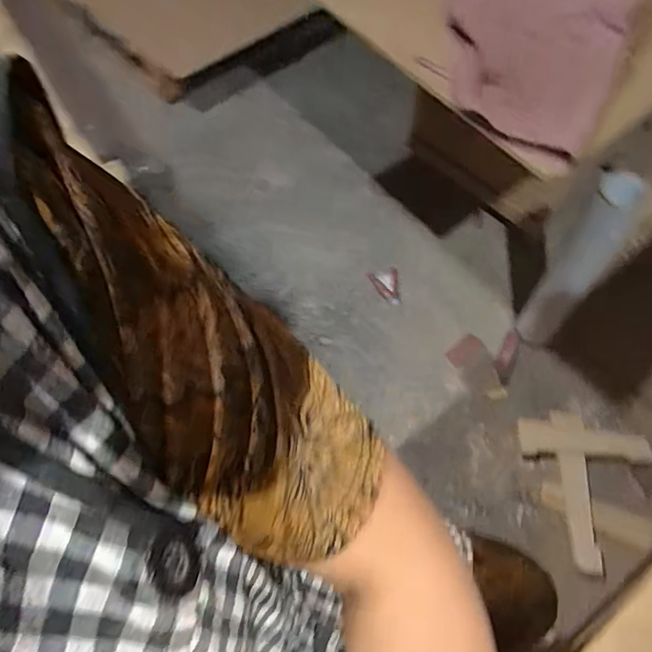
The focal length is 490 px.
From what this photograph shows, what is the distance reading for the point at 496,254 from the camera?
1.368 metres

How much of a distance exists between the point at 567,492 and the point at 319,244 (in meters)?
0.953

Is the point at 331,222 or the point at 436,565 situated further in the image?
the point at 331,222

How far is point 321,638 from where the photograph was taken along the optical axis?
382 mm

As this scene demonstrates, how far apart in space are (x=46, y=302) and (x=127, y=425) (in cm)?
4.4

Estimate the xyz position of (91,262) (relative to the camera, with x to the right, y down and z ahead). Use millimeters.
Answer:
(-67, -17, 155)

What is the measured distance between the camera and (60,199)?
155mm

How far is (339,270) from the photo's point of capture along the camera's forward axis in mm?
1462

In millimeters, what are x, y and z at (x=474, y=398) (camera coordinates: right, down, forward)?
(374, 183, 1161)

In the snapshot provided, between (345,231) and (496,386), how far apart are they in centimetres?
70.3

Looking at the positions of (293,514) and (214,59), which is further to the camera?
(214,59)

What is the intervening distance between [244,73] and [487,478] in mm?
1455

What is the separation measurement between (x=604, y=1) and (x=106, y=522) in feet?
3.229

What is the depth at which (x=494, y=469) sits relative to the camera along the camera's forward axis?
106.5cm

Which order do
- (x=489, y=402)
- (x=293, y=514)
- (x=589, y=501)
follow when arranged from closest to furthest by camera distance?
(x=293, y=514) < (x=589, y=501) < (x=489, y=402)

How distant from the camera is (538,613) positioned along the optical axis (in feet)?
1.498

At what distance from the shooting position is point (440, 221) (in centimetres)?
170.4

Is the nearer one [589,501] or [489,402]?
[589,501]

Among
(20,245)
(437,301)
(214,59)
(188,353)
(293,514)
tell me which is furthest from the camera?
(214,59)

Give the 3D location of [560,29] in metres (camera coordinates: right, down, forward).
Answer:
(0.380, -0.465, 0.807)

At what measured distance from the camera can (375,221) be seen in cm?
153.3

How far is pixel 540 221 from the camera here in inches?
50.85

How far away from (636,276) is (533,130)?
0.674 meters
